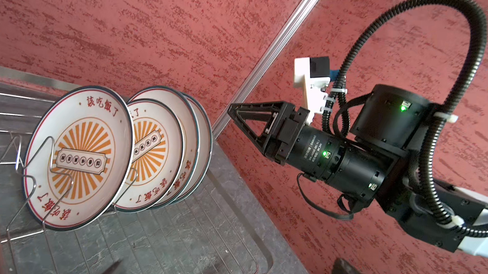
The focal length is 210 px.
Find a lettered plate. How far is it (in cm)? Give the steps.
Location: (75, 173)
Edge pixels: (66, 230), (90, 86)
Apparent size = sqrt((90 - 66)^2 + (230 - 86)^2) = 146 px
Actual size ≈ 17.8 cm
Depth = focal length * actual size / apparent size = 210 * 17.8 / 146 = 25.6 cm
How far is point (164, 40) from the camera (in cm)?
53.7
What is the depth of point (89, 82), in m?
0.509
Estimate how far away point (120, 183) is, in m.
0.237
